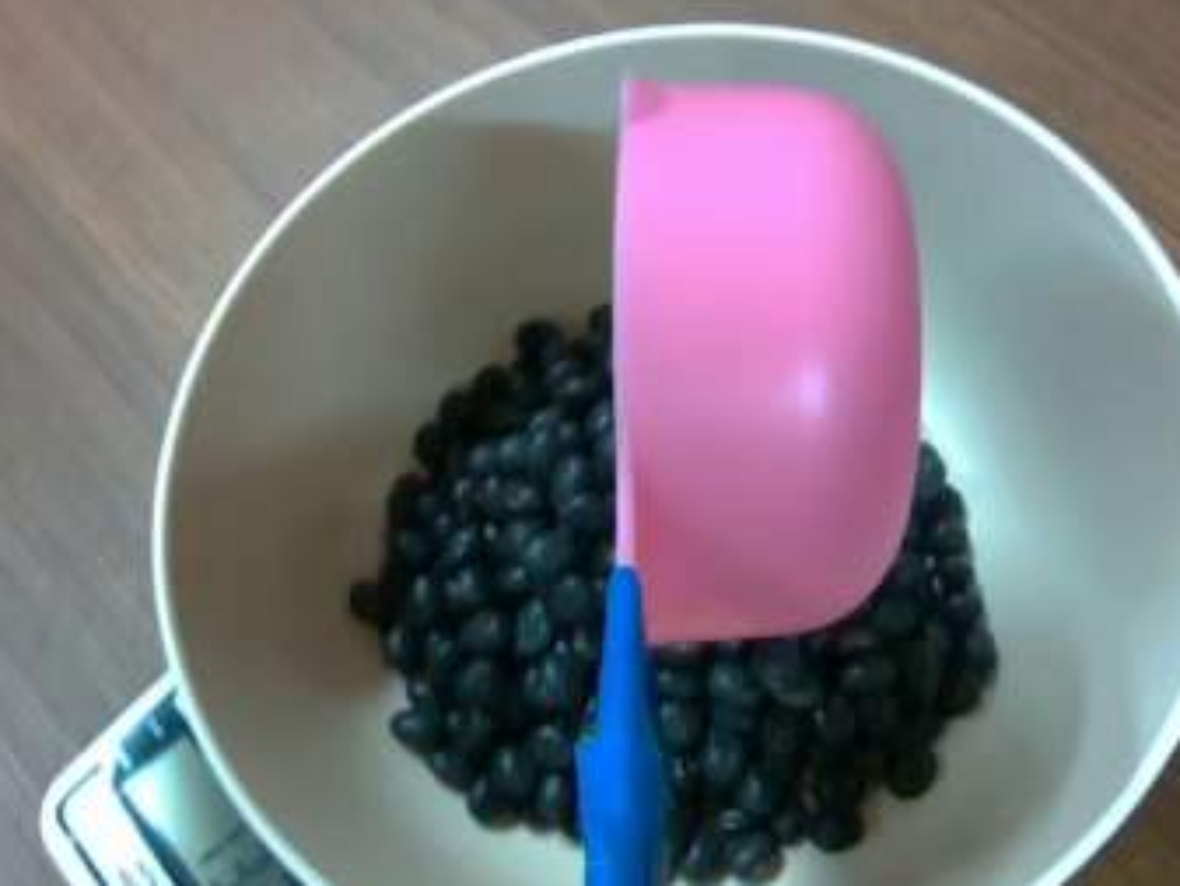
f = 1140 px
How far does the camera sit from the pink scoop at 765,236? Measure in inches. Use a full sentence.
The distance from the camera to the pink scoop at 765,236 is 5.0 inches.

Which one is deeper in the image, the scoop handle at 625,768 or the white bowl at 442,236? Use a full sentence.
For the white bowl at 442,236 versus the scoop handle at 625,768, the deeper object is the white bowl.

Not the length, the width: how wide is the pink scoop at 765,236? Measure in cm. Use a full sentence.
The estimated width of the pink scoop at 765,236 is 3.5 centimetres.

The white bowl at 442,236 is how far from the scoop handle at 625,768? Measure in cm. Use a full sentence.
The straight-line distance between the scoop handle at 625,768 and the white bowl at 442,236 is 16.0 centimetres.

